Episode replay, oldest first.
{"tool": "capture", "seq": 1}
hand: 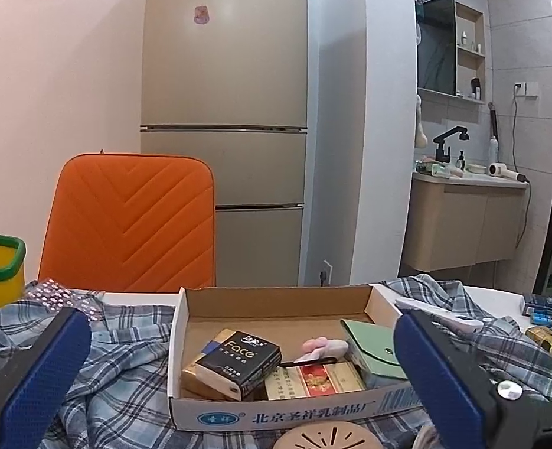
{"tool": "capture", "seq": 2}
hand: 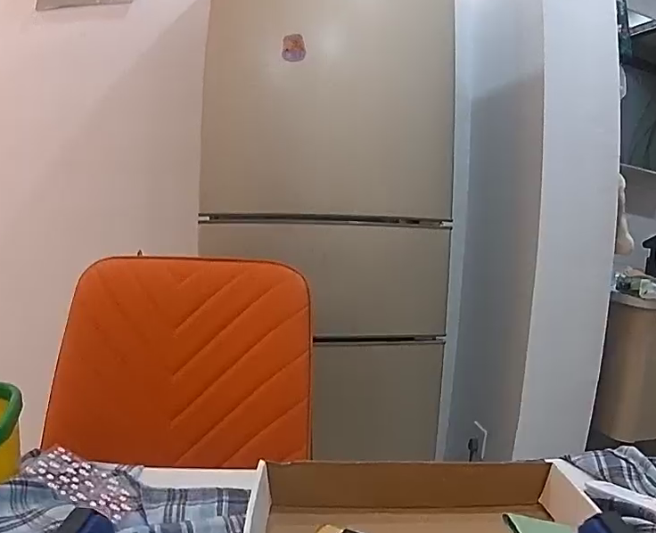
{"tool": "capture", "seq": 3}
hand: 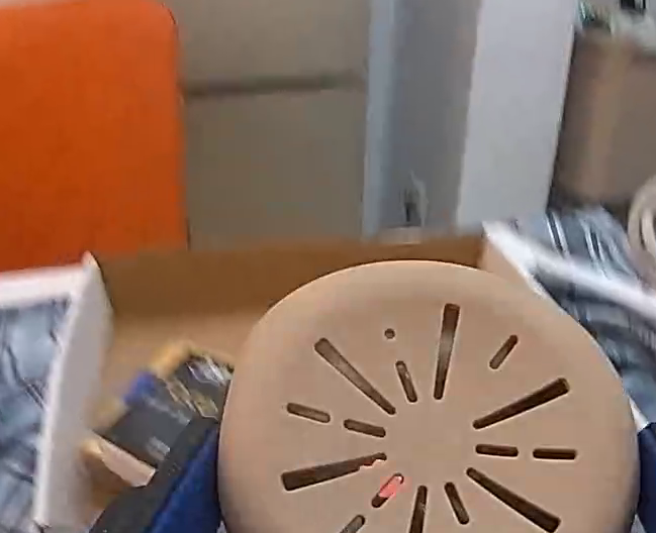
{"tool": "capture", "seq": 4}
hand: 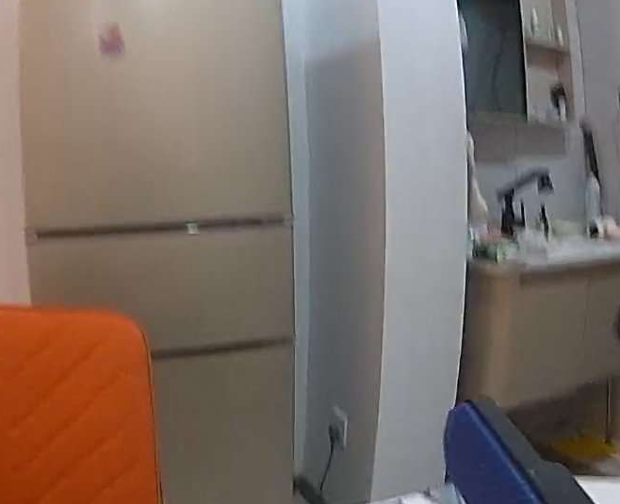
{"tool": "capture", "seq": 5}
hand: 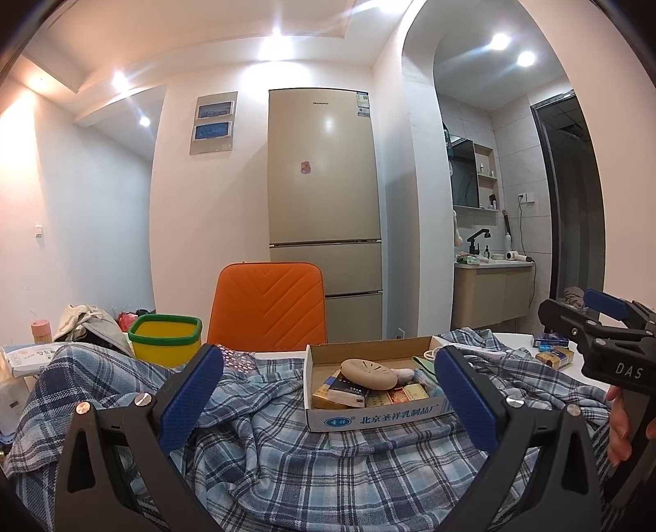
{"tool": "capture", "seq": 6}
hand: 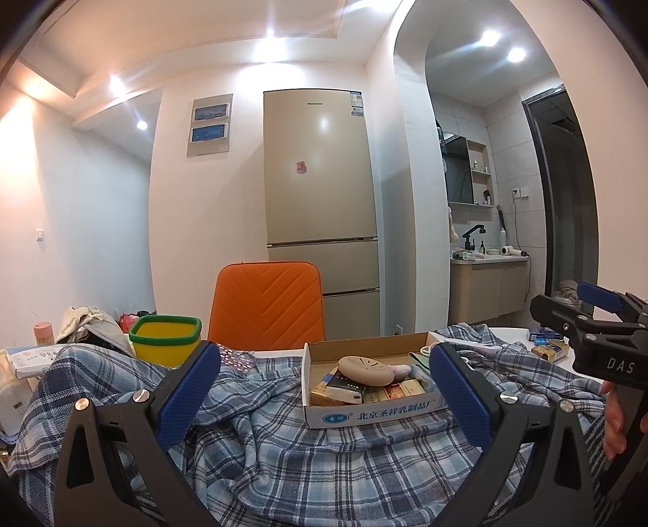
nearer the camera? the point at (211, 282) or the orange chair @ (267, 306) orange chair @ (267, 306)
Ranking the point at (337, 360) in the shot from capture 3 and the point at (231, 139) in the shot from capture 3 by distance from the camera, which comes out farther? point at (231, 139) in the shot from capture 3
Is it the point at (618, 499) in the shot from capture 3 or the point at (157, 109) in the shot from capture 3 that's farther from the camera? point at (157, 109) in the shot from capture 3
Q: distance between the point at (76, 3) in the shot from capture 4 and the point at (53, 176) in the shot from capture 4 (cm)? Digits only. 33.6
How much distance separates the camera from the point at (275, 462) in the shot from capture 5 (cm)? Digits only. 20.0
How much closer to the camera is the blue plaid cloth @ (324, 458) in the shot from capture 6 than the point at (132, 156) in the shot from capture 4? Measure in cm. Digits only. 81.8
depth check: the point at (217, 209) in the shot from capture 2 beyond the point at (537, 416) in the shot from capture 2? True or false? false
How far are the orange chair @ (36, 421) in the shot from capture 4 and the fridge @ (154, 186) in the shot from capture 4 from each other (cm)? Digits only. 55.0
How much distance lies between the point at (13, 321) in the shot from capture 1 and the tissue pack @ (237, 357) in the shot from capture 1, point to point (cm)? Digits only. 24.8
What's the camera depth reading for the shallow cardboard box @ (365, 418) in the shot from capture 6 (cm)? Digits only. 26.6
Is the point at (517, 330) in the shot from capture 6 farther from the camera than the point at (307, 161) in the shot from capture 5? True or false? false
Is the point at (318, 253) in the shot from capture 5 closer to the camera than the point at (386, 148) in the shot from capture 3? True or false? true
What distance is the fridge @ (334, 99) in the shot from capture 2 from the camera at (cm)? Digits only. 109.3
